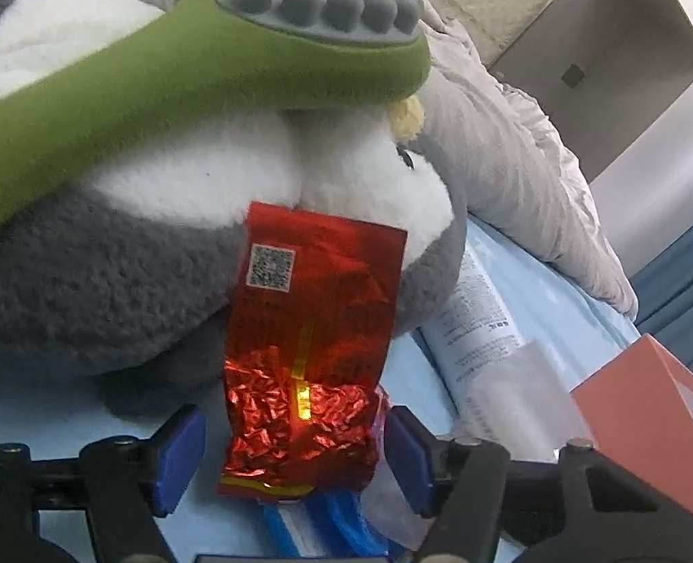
Query: Depth reading at the spot at pixel (677, 126)? A rough figure will do.
Result: 159 centimetres.
Query: Locate the red foil packet with one point. (Use "can't see it" if it's out of view.)
Result: (308, 361)
Query: Find the distance between the spot at pixel (470, 478) and the camera. A rough figure will do.
Result: 9 centimetres.
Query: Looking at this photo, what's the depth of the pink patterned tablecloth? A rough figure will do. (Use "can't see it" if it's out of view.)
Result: can't see it
Query: Judging from the image, how far is the spot at pixel (372, 280) from the plush at (79, 273)? A rough figure will do. (Use "can't see it" if it's out of view.)
Result: 9 centimetres.
Query: Check whether the camera can see a green brush.
Result: Yes.
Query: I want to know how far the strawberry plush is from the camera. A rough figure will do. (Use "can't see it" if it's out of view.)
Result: can't see it
